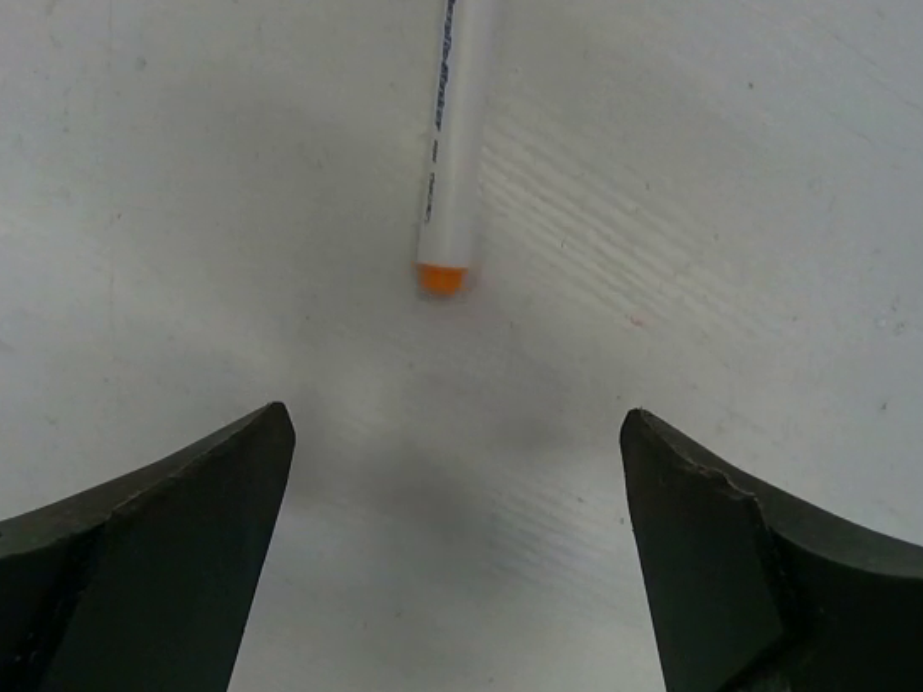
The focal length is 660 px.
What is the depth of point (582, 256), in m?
0.176
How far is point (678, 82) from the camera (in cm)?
16.9
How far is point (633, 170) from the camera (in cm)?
17.3
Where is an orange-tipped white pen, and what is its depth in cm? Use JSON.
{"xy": [450, 124], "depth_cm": 16.2}
